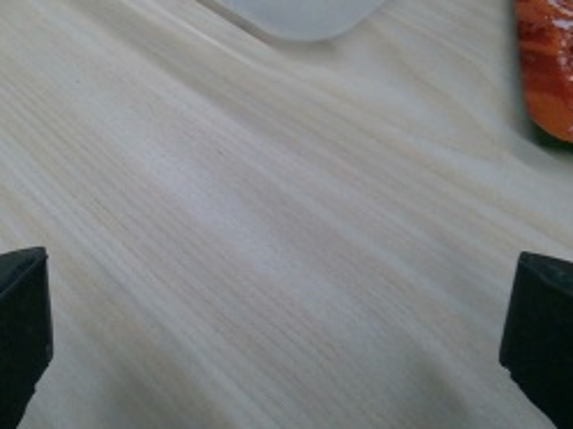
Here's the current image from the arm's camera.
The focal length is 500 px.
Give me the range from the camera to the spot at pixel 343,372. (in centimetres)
11.3 centimetres
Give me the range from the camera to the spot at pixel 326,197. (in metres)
0.137 metres
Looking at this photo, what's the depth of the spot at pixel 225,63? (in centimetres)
16.0 centimetres
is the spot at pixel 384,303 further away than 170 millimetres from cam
No
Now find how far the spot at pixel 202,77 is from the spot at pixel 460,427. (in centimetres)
11.8 centimetres
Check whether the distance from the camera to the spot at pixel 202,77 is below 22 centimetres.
Yes
